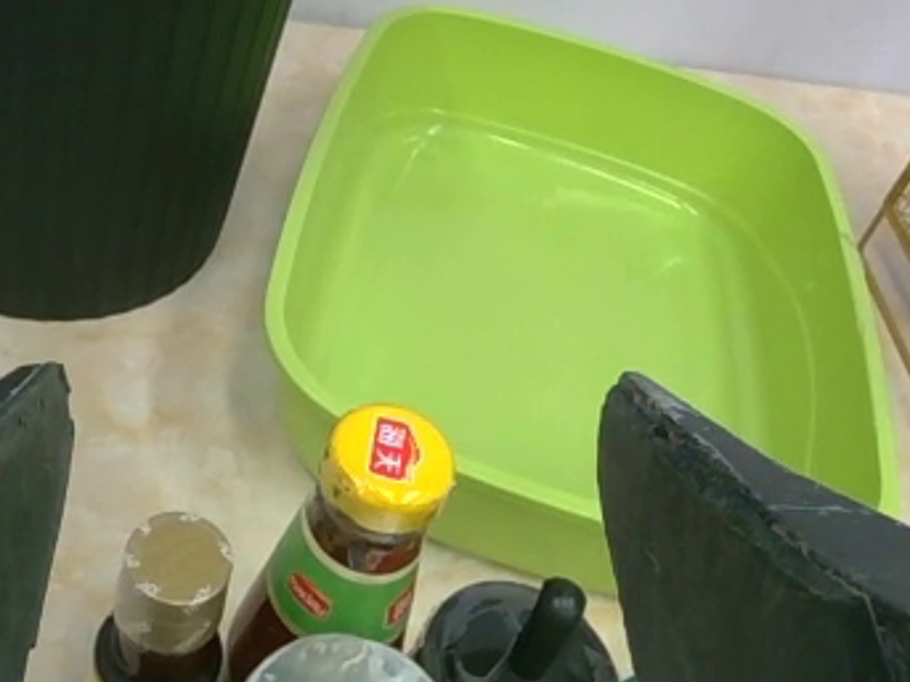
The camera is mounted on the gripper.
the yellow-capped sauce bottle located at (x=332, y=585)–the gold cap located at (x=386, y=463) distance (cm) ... 4.0
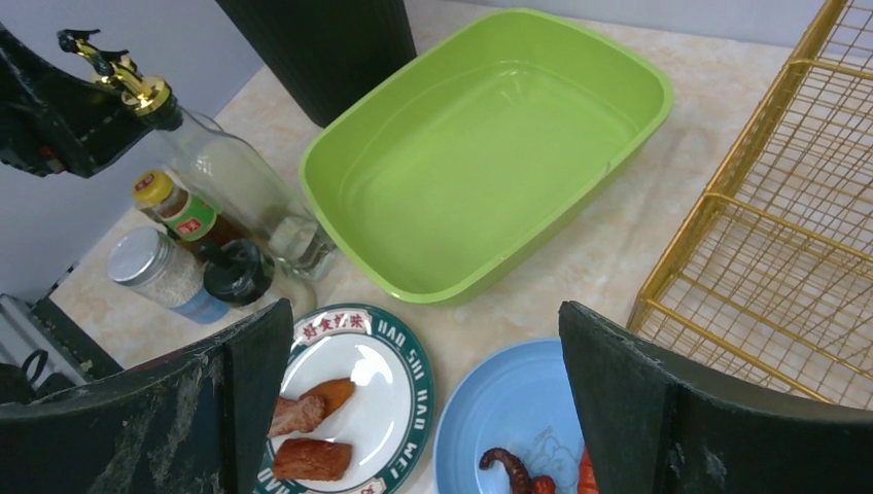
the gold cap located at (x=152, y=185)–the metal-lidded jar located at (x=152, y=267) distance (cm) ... 7.3
